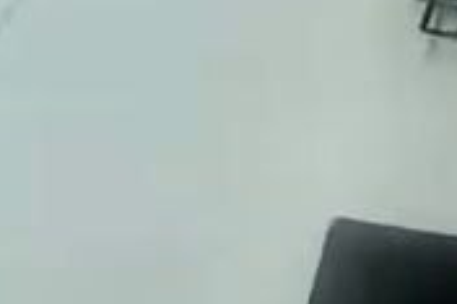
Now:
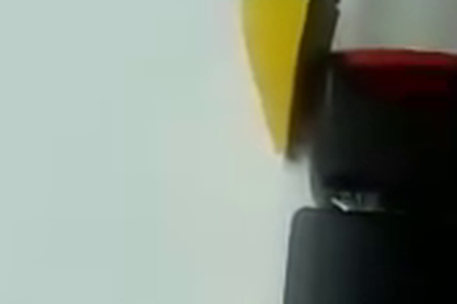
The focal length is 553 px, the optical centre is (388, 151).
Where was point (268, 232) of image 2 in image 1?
[305, 247]
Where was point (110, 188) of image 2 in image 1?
[183, 197]
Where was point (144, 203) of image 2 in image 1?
[209, 213]
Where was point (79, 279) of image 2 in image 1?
[148, 265]
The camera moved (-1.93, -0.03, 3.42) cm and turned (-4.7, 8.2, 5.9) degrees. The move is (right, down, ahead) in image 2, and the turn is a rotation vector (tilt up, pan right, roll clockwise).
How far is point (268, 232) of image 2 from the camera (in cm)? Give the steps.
Same point in image 1: (305, 247)
Lens distortion: small
With the camera's turn undone = (305, 247) rotated by (4.7, -8.2, -5.9) degrees = (232, 215)
Disparity in x = 232 - 268 = -36 px
Pixels from centre = 232 - 388 = -156 px
Depth = (focal length * move right - pixels from centre * move ahead) / disparity = (553 * (-1.93) - (-156) * 3.42) / (-36) = (-1067.29 - (-533.52)) / (-36) = -533.77 / (-36) = 14.8 cm
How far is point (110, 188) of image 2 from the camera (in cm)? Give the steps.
Same point in image 1: (183, 197)
Lens distortion: too large to triangulate
Estimated depth: about 15.4 cm
